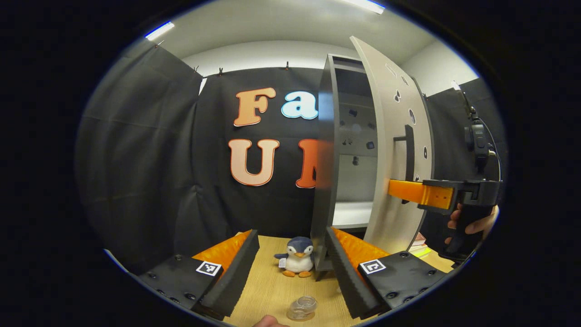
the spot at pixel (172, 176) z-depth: 64.1 cm
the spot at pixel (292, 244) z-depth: 44.5 cm
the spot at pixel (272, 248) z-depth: 66.9 cm
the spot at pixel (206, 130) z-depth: 81.9 cm
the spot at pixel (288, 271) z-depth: 43.7 cm
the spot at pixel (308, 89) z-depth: 85.4 cm
